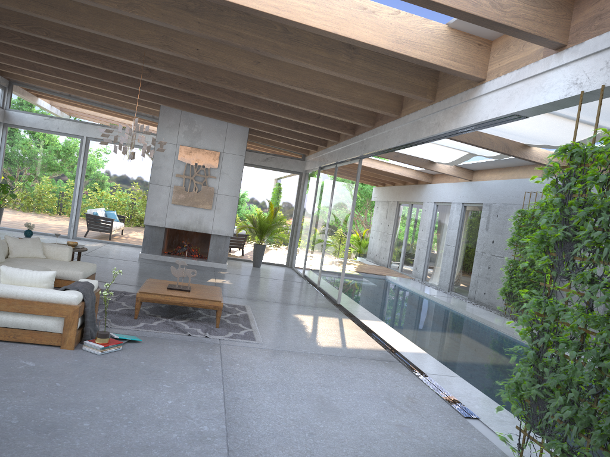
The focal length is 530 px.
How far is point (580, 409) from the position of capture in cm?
323

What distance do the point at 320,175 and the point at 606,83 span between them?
966 cm

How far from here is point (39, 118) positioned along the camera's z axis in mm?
13412

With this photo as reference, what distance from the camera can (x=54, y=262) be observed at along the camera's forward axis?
7.76 m

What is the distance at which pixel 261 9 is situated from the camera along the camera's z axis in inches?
185

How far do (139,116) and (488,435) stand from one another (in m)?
12.1

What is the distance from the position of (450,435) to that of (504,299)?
25.9ft

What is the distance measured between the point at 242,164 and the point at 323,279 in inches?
133

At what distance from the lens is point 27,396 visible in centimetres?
380

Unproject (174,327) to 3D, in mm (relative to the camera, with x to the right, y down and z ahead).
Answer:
(-1544, 1176, 6265)

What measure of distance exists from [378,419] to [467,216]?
34.9 ft

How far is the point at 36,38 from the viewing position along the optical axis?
8678 millimetres

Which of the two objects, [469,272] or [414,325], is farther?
[469,272]

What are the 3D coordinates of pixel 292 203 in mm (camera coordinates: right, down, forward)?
(-358, -691, 14761)

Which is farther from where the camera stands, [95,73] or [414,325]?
[95,73]

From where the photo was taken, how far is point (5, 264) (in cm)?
700

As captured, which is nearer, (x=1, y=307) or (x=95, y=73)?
(x=1, y=307)

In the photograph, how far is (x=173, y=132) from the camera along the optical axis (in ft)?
39.4

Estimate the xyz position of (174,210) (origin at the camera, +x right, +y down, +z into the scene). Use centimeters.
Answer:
(-298, -42, 1211)

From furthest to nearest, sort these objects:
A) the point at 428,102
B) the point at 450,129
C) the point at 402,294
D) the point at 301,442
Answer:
the point at 402,294, the point at 428,102, the point at 450,129, the point at 301,442

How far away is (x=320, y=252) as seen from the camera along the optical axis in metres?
11.8

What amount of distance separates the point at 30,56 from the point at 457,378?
30.1ft

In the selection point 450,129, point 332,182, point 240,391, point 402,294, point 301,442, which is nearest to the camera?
point 301,442
